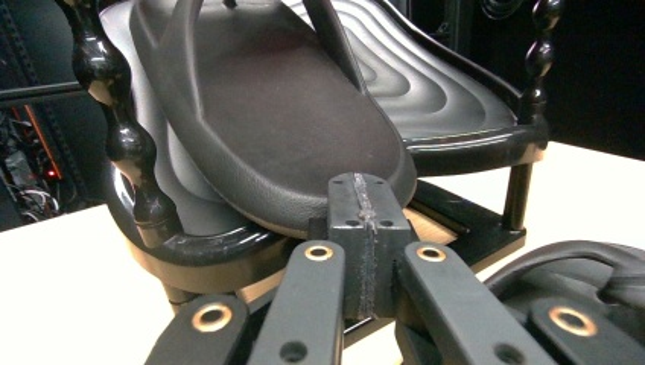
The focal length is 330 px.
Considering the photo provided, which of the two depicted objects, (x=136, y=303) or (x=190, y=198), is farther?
(x=136, y=303)

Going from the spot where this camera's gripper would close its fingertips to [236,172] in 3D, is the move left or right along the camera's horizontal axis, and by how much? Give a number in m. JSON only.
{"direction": "left", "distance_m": 0.040}

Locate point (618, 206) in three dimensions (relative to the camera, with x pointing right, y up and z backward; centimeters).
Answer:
(28.0, -2.2, -31.0)

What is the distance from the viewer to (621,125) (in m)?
0.992

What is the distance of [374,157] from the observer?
0.152 m

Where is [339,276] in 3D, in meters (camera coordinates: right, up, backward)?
(0.003, -0.018, -0.065)

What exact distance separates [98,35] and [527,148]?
223mm

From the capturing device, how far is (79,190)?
169.8 cm

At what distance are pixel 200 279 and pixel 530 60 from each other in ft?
0.784

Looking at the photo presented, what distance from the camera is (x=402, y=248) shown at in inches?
3.24

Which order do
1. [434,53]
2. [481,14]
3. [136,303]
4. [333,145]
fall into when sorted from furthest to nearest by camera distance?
[481,14] → [434,53] → [136,303] → [333,145]

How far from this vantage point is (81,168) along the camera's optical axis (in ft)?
5.432

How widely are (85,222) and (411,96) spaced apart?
0.399m

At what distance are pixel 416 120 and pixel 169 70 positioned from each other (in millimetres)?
152

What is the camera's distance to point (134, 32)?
0.584 ft

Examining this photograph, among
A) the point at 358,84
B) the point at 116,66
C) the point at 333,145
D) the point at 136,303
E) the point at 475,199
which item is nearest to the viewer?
the point at 116,66

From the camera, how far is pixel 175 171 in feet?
0.559

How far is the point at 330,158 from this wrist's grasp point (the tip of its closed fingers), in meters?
0.035

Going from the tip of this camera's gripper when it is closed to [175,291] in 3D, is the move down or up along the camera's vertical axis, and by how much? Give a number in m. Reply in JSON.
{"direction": "down", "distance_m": 0.038}

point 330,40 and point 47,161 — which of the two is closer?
point 330,40

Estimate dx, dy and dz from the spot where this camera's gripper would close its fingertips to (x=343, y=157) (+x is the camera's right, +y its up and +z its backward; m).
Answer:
(-0.001, 0.019, -0.033)

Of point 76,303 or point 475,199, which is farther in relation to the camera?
point 475,199

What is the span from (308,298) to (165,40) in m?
0.153

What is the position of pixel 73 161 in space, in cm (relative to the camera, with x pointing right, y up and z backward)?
(-124.8, 10.5, -164.0)

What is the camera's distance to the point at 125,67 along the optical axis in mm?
111

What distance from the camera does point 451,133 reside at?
217mm

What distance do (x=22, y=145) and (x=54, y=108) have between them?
214 millimetres
